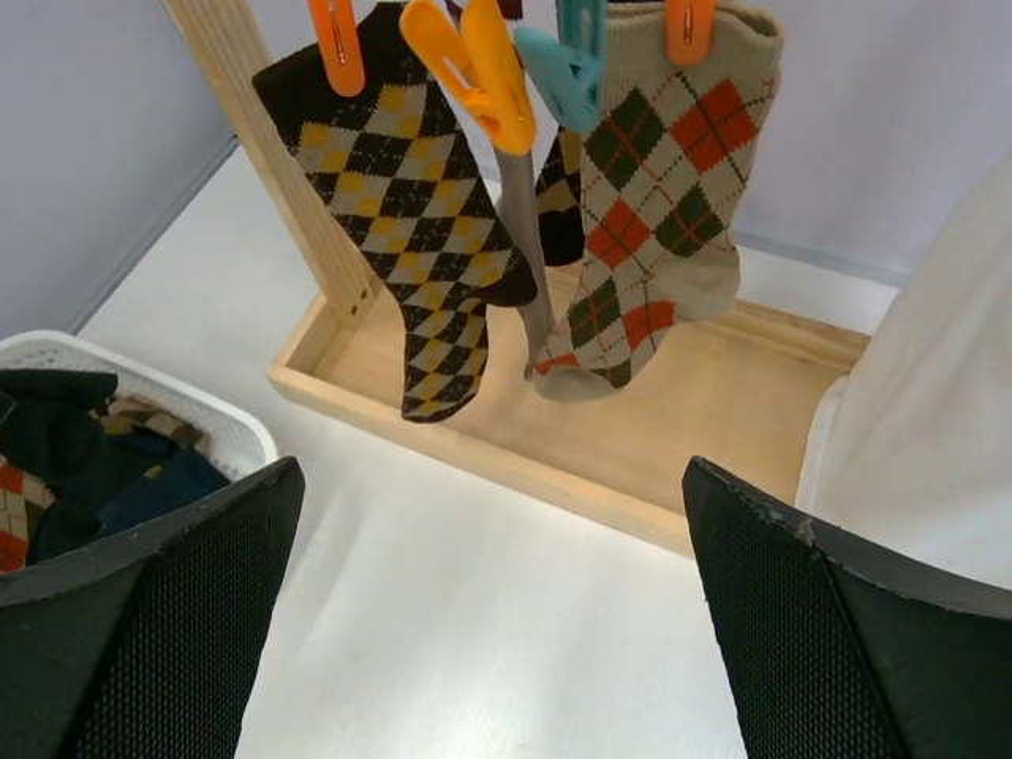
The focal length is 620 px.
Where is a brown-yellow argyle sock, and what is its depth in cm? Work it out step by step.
Pixel: (411, 206)
Endpoints: (351, 238), (481, 180)
Apparent size = sqrt((481 - 351)^2 + (238 - 180)^2) = 142 px
Real size: about 7.2 cm
Depth = focal length * real size / apparent size = 620 * 7.2 / 142 = 31.4 cm
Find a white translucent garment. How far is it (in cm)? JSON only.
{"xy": [933, 427], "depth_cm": 39.6}
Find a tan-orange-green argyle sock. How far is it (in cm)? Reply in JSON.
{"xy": [657, 190], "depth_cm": 27.9}
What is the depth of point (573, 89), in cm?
21.6
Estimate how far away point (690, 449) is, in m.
0.564
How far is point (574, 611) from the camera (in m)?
0.509
